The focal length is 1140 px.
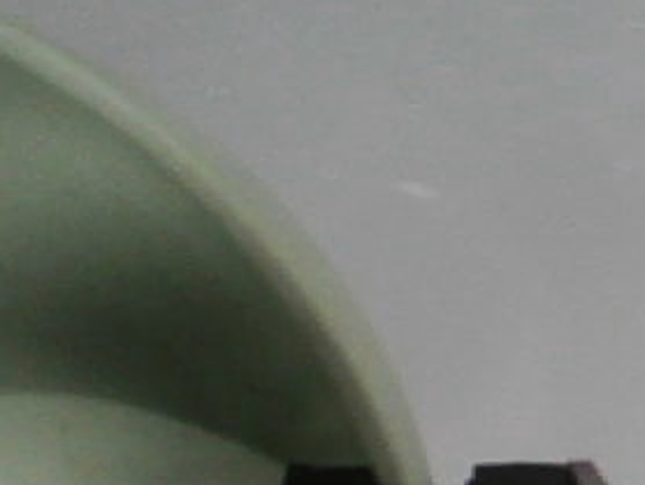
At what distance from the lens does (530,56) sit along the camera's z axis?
0.752 feet

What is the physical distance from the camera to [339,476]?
0.111 metres

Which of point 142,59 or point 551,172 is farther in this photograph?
point 142,59

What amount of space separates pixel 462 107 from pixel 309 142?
3.3 centimetres

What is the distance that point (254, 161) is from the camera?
0.795 ft

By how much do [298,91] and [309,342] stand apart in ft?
0.173

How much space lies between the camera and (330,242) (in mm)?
238

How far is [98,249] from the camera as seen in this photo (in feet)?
0.501

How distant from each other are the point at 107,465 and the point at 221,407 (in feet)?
0.058

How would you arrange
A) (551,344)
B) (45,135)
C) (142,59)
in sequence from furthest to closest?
(142,59) > (551,344) > (45,135)

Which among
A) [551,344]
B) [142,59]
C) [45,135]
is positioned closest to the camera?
[45,135]

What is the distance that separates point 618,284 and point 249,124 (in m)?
0.084

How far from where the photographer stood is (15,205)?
152 mm

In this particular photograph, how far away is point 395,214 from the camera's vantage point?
9.25 inches

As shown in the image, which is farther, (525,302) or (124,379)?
(525,302)

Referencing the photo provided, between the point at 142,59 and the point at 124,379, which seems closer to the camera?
the point at 124,379

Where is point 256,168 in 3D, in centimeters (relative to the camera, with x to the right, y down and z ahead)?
(-1.4, -1.6, 24.2)

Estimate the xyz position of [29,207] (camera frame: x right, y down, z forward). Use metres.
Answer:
(-0.038, -0.004, 0.152)

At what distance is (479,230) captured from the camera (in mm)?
231

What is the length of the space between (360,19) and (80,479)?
11.8cm

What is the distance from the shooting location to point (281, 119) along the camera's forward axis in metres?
0.241

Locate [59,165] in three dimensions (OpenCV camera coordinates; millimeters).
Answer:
(-33, -10, 149)

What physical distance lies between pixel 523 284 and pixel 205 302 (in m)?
0.094
